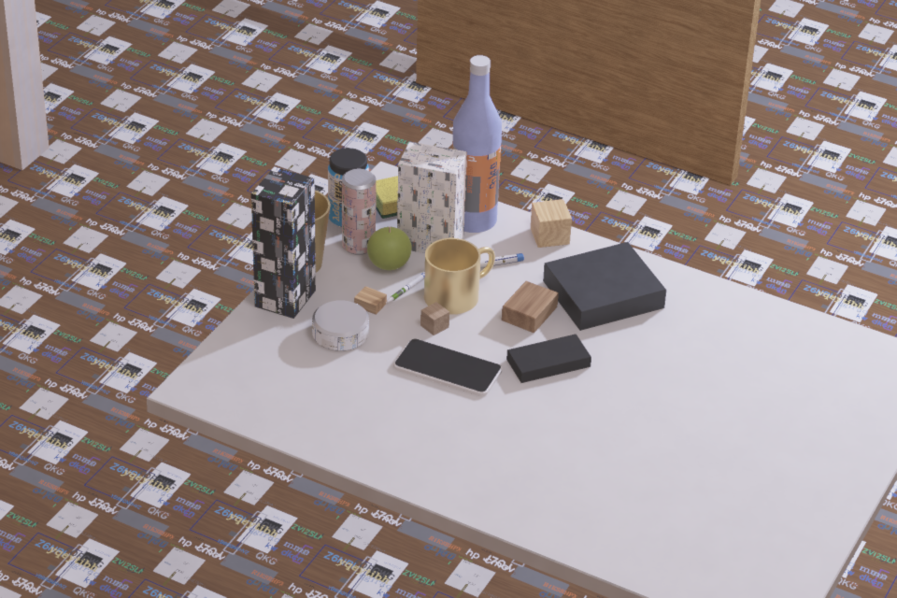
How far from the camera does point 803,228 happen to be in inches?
201.60

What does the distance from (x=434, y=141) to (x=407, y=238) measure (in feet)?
5.914

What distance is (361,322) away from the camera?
11.233 ft

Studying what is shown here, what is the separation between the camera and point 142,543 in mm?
4302

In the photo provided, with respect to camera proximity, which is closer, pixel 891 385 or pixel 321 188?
pixel 891 385

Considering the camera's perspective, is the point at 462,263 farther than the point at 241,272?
No

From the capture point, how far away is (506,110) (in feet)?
17.827

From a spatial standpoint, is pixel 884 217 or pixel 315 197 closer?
pixel 315 197

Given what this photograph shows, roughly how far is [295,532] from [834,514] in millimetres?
1423

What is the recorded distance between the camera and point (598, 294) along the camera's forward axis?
3487mm

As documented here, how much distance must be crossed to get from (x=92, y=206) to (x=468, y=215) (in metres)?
1.688

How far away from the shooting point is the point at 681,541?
10.286ft

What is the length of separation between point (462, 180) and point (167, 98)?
2036 millimetres

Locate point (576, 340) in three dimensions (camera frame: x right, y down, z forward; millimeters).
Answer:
(192, 62, 3428)

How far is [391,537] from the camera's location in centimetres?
433.2

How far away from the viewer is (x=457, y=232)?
359.6 cm

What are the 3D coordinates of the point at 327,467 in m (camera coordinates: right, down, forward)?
(-0.170, 0.237, 3.229)

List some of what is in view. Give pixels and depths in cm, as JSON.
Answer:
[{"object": "pen", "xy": [406, 288], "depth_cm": 353.5}]
